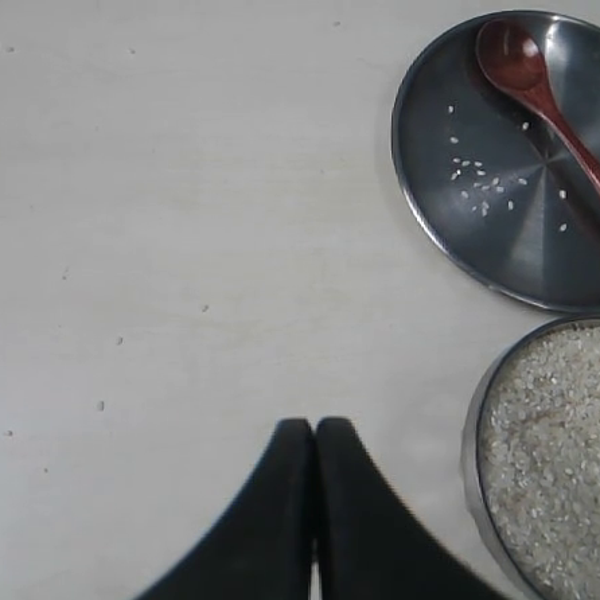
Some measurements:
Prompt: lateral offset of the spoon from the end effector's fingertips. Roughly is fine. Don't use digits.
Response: Thirteen centimetres right.

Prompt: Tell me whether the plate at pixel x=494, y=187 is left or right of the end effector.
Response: Right.

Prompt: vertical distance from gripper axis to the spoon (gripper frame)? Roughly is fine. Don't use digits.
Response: Six centimetres up.

